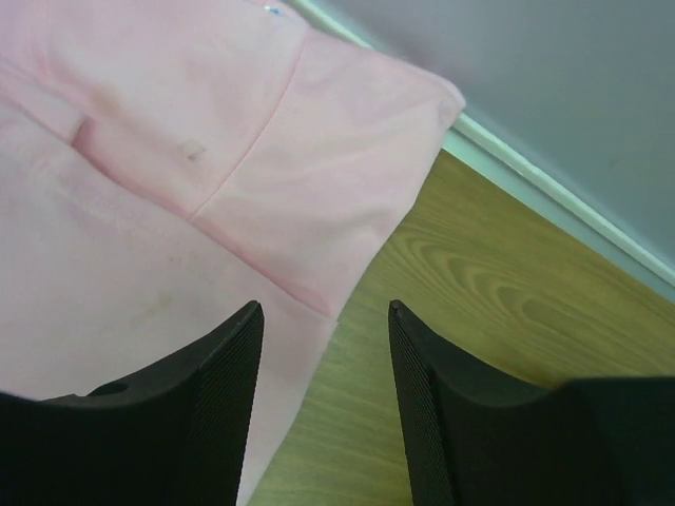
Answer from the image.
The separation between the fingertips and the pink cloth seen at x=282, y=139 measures 90 millimetres.
